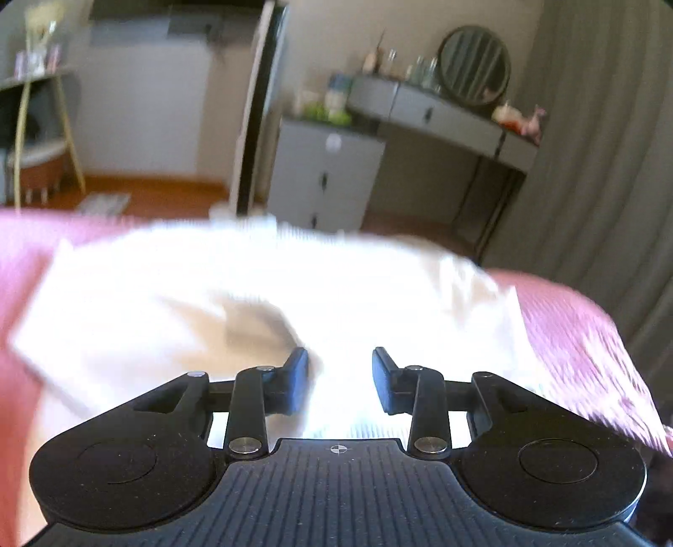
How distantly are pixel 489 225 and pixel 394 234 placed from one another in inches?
20.35

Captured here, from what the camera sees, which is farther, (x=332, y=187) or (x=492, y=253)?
(x=492, y=253)

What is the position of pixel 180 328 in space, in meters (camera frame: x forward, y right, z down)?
(0.225, -0.125, 0.039)

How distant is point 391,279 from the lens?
0.347 m

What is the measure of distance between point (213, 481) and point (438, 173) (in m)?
1.754

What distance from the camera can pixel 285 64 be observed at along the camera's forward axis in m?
1.151

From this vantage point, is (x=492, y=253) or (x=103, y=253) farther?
(x=492, y=253)

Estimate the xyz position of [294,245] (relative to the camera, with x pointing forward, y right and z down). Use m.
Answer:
(0.351, -0.050, -0.038)

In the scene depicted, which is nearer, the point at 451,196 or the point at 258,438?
the point at 258,438

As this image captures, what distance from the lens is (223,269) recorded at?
29.3 centimetres

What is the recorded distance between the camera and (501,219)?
140.8 cm

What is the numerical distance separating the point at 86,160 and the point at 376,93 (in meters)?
1.547

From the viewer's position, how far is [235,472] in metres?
0.051

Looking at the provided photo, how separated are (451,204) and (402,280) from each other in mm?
1555

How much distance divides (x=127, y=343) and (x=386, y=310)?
0.234m

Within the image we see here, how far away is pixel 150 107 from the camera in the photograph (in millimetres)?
1190

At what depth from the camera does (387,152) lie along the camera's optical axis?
1.488 metres

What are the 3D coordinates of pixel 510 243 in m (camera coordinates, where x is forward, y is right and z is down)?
(1.350, 0.820, -0.169)

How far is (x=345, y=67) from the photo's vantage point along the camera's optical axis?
1192 mm

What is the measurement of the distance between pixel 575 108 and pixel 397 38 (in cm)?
85.7

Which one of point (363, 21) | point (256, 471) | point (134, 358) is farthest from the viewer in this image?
point (363, 21)

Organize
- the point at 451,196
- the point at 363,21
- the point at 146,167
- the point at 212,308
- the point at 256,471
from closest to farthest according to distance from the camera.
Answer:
the point at 256,471, the point at 212,308, the point at 363,21, the point at 146,167, the point at 451,196

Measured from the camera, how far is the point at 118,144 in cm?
124.7
